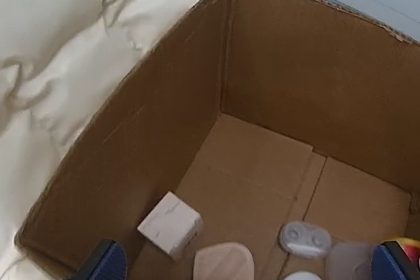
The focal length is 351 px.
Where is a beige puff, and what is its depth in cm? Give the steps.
Location: (222, 272)
Opposite edges: (192, 273), (254, 273)
Size in pixels = 254 - 192 = 62 px
True size ≈ 6.4 cm
Distance = focal length * true size / size in pixels = 351 * 6.4 / 62 = 36.2 cm
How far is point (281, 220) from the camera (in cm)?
39.4
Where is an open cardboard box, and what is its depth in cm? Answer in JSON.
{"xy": [364, 63], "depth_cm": 30.5}
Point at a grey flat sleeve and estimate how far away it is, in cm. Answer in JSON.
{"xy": [349, 277], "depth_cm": 34.8}
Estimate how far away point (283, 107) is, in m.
0.404
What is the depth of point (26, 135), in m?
0.314
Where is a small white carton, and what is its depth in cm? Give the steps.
Location: (170, 223)
Opposite edges: (151, 210), (190, 240)
Size in pixels = sqrt((190 - 151)^2 + (240 - 210)^2) = 49 px
True size ≈ 4.9 cm
Distance = focal length * true size / size in pixels = 351 * 4.9 / 49 = 35.1 cm
